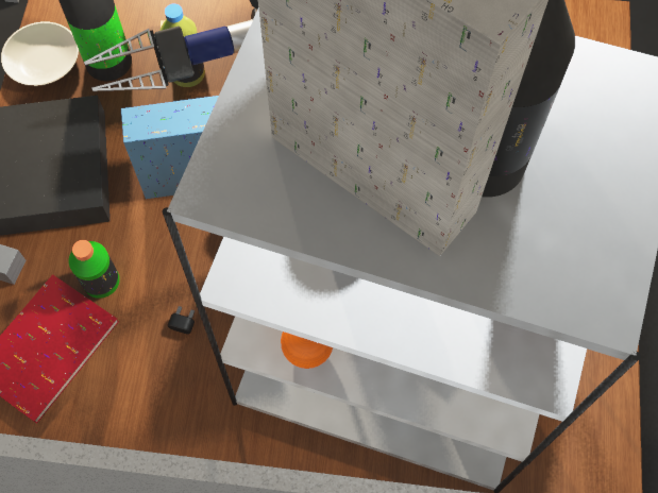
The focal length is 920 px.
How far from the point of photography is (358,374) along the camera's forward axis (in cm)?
123.2

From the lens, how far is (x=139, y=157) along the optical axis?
1479 millimetres

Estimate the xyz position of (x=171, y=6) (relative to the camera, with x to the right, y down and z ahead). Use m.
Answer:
(-0.268, -0.408, 1.555)

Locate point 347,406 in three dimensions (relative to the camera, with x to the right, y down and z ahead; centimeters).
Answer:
(2.8, 25.1, 144.3)

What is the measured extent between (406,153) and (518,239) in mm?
169

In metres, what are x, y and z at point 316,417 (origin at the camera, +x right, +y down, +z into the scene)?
(-0.020, 0.266, 1.436)

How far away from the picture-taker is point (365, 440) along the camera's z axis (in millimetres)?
1421

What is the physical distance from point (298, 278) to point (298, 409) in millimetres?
451

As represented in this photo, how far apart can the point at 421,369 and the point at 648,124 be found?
346 mm

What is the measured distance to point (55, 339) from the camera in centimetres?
148.8

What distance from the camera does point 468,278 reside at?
31.69 inches

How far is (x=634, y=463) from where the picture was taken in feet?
4.681

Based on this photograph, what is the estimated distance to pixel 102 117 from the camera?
1649 mm

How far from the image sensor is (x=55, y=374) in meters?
1.464

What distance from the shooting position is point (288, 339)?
1.192 metres

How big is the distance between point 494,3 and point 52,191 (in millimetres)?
1154
